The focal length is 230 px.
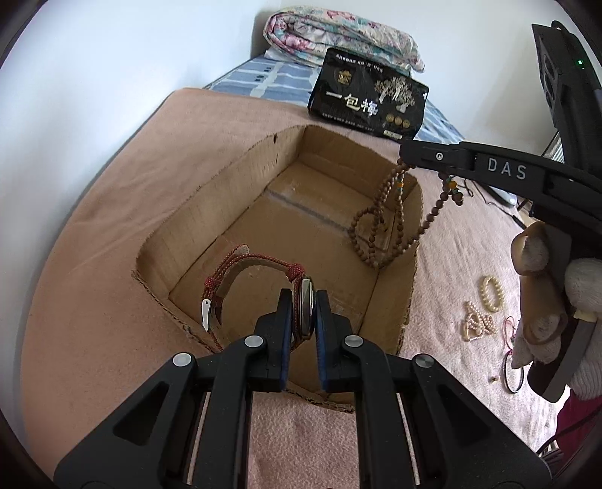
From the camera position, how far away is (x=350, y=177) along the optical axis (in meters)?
0.294

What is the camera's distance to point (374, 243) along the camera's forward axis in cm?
24.5

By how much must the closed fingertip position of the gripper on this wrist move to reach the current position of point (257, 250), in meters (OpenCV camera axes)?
(-0.041, -0.022, 0.083)

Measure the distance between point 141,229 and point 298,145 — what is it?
21.5 centimetres

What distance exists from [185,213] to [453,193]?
0.193 metres

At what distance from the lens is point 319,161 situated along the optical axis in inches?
11.77

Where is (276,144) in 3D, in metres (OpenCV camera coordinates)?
(-0.028, -0.104, 0.246)

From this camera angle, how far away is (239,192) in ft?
0.706

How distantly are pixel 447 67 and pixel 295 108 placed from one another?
1.494m

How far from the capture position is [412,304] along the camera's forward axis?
219 mm

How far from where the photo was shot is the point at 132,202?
212mm

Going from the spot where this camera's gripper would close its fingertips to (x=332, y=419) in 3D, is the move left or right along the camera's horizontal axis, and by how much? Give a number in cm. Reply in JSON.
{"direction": "right", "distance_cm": 2.4}

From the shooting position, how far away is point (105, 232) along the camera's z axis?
18.1 centimetres

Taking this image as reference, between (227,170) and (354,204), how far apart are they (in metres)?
0.161

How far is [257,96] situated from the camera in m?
0.478

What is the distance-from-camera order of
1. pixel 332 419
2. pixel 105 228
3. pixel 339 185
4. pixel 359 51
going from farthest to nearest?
pixel 359 51, pixel 339 185, pixel 105 228, pixel 332 419

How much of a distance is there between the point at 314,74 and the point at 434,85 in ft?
3.551

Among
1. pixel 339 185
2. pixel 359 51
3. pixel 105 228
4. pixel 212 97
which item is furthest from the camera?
pixel 359 51

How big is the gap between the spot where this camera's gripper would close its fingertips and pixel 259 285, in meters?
0.072

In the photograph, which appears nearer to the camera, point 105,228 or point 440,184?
point 105,228

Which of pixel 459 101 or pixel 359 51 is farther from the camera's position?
pixel 459 101

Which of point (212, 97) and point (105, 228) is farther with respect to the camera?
point (212, 97)

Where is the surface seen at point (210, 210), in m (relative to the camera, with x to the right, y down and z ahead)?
(-0.077, -0.023, 0.186)

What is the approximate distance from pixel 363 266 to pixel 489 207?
43.2cm

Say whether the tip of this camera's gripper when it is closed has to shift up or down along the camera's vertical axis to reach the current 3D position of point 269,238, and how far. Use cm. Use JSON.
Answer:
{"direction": "up", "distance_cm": 3.4}

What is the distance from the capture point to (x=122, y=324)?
0.467 ft

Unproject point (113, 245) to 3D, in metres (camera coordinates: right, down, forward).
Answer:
(-0.191, 0.008, 0.177)
